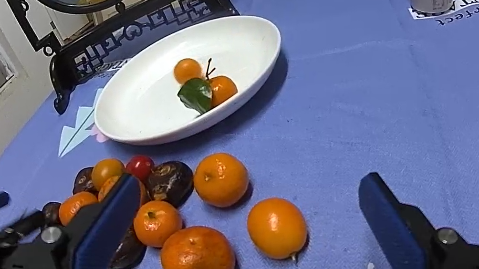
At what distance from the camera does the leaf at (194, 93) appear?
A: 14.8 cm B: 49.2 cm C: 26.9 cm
C
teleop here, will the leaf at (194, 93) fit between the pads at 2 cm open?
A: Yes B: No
B
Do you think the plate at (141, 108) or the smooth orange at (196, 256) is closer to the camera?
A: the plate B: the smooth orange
B
